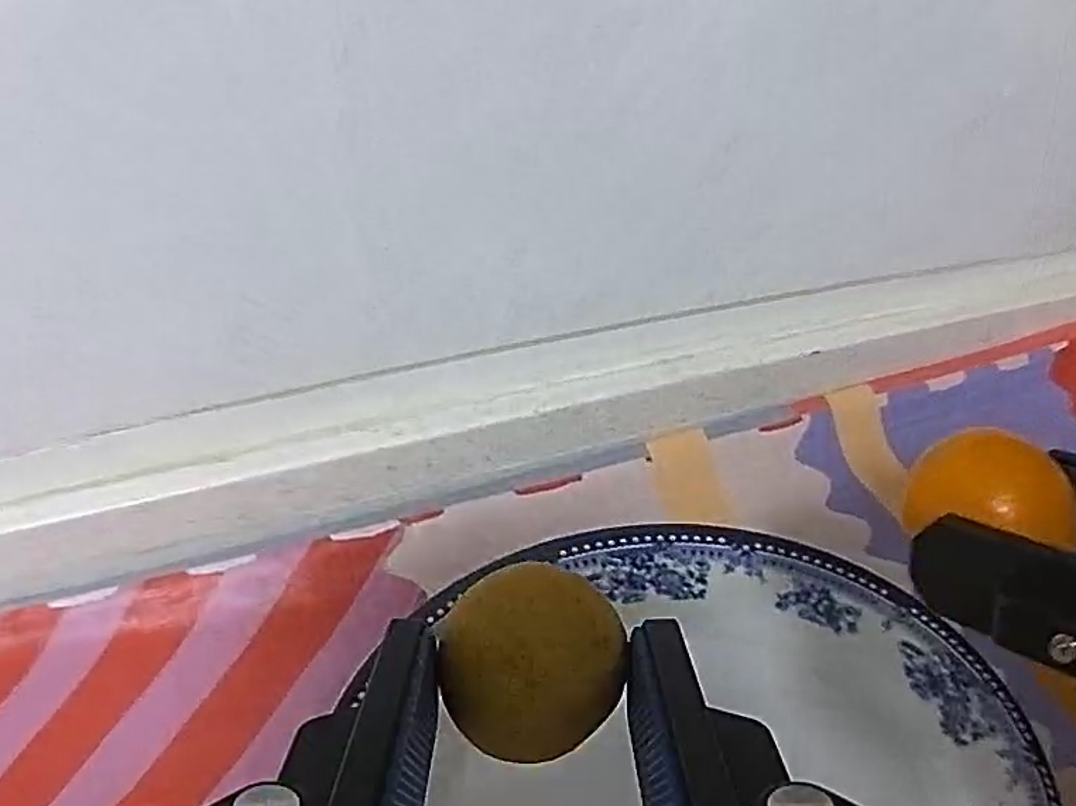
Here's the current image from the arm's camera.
How wide is the small dull-yellow round fruit seen at column 528, row 647, so I know how far to open the claw? Answer in cm. -> 2.7 cm
Tell me the distance from the viewpoint to the small dull-yellow round fruit seen at column 528, row 647. Answer in cm. -> 11.2 cm
